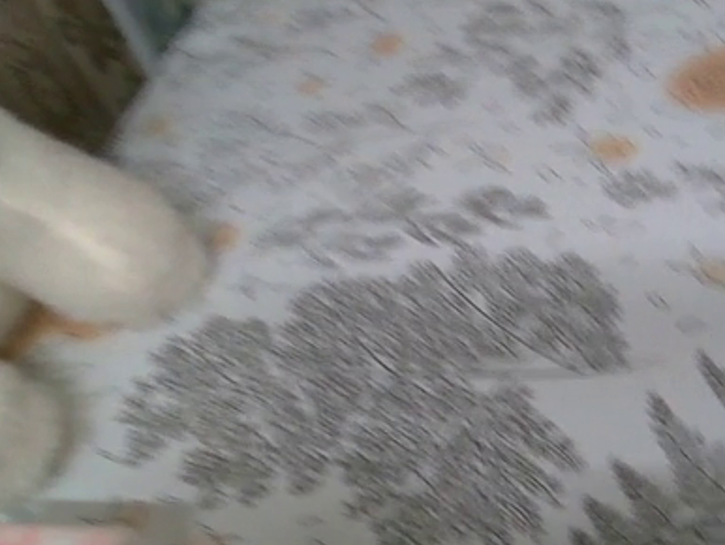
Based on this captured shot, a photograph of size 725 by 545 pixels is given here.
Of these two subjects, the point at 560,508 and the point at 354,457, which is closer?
the point at 560,508

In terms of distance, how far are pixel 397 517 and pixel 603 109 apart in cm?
16.9

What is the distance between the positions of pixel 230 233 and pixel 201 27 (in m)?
0.20

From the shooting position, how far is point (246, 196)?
30.0 centimetres

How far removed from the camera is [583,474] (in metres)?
0.17

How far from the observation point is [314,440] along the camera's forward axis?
20.3 centimetres

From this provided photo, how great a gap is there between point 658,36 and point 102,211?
21.8 centimetres

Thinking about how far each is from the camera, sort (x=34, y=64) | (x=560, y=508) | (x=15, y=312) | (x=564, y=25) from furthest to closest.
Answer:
1. (x=34, y=64)
2. (x=564, y=25)
3. (x=15, y=312)
4. (x=560, y=508)

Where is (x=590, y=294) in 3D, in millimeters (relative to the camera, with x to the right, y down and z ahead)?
(66, 6, 208)

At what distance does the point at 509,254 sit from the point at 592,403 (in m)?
0.06

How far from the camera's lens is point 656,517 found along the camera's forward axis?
157mm

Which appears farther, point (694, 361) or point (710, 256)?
point (710, 256)

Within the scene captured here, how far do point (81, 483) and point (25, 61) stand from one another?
282mm

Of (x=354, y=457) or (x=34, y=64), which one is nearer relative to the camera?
(x=354, y=457)

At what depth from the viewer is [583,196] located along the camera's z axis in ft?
0.78

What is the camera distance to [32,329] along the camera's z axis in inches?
10.81

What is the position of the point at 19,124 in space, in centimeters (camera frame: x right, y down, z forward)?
(-10.7, -4.6, 24.2)

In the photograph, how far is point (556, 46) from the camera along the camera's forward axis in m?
0.31

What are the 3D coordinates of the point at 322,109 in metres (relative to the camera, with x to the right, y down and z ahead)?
(-0.017, -0.070, 0.329)

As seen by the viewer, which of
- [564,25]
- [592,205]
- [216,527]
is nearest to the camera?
[216,527]

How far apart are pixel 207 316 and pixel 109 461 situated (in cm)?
5.8

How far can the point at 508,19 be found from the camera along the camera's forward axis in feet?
1.09

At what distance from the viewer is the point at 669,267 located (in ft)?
0.68
